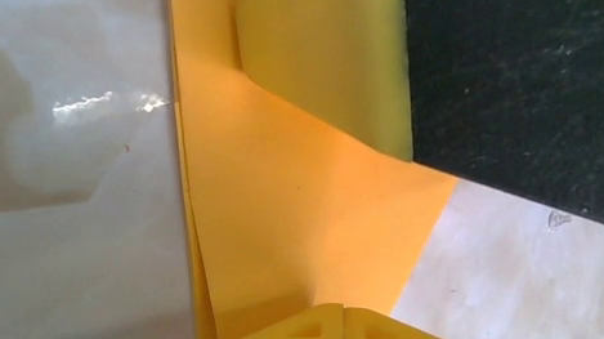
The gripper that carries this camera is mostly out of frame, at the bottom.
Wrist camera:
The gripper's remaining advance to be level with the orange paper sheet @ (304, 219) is 16 mm.
